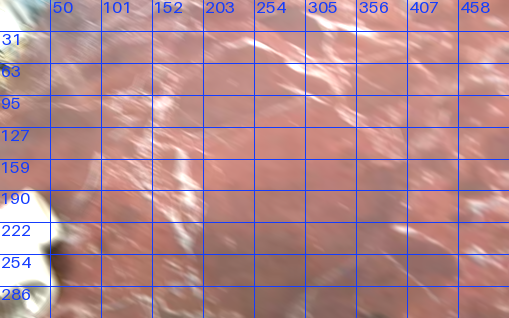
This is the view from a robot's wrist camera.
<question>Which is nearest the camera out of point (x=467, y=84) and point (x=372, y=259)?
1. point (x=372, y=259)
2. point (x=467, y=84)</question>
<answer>1.</answer>
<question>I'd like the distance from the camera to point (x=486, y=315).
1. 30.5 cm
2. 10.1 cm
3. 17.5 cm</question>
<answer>3.</answer>
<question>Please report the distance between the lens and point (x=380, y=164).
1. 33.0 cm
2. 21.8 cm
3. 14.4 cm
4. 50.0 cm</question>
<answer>2.</answer>
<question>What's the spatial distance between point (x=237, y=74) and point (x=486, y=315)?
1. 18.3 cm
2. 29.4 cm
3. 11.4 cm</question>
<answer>1.</answer>
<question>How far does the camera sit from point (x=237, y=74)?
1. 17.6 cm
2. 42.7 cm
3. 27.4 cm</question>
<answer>3.</answer>
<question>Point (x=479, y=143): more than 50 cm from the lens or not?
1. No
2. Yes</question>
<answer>1.</answer>
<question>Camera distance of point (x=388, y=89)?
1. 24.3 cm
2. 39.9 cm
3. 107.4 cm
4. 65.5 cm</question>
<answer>1.</answer>
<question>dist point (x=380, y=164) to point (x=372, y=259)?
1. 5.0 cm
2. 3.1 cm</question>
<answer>1.</answer>
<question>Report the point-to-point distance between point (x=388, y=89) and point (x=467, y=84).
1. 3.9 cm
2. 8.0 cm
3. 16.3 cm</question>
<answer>1.</answer>
